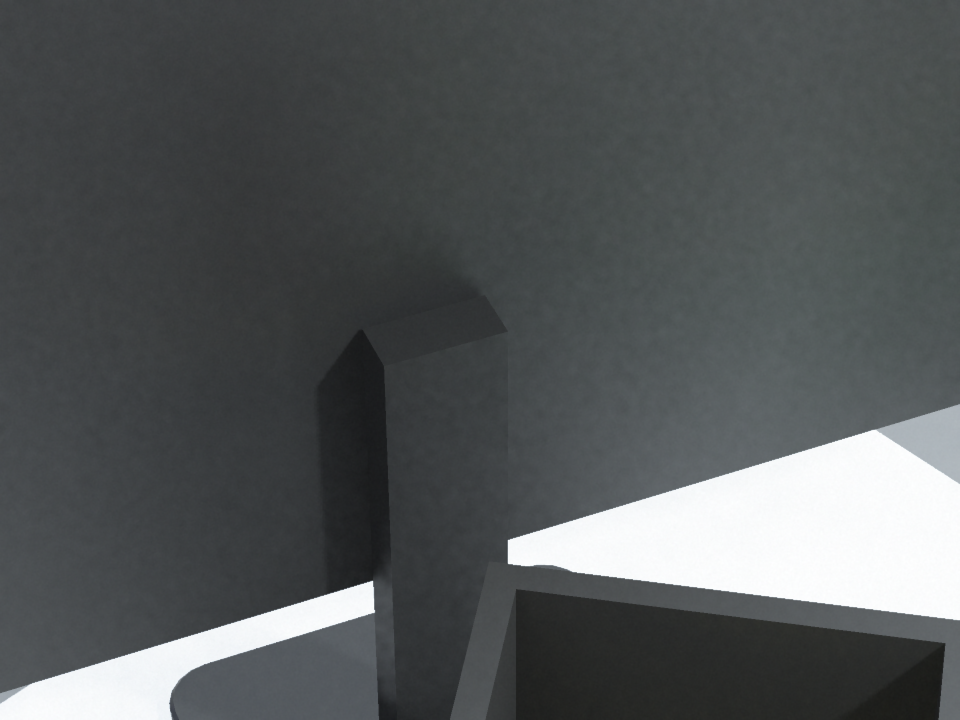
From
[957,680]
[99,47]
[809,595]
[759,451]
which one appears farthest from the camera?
[809,595]

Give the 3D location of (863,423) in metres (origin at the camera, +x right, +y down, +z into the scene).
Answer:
(0.180, 0.030, 1.427)

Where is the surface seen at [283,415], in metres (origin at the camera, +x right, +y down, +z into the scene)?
(-0.082, 0.023, 1.275)

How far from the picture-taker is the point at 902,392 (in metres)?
1.42

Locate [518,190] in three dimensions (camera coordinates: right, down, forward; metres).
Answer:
(0.016, -0.069, 1.247)

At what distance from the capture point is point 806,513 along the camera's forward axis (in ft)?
5.16

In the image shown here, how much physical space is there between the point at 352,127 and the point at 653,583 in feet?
0.73

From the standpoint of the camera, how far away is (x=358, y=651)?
1490 millimetres

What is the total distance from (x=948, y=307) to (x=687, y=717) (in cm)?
25.4

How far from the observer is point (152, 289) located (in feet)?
3.95

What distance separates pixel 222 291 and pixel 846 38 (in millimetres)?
281

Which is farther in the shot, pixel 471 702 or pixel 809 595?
pixel 809 595

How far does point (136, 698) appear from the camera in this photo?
148.2cm

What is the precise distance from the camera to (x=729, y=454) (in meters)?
1.40

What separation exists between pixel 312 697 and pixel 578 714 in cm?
22.9

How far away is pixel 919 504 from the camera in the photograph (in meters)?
1.58

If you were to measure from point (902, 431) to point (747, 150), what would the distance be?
1412mm

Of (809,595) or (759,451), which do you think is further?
(809,595)

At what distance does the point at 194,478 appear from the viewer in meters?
1.28

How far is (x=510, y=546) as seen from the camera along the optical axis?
1557mm

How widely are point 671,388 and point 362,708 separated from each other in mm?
234

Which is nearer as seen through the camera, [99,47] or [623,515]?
[99,47]

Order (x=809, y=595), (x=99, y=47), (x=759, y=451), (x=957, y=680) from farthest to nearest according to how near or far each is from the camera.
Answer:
1. (x=809, y=595)
2. (x=759, y=451)
3. (x=957, y=680)
4. (x=99, y=47)
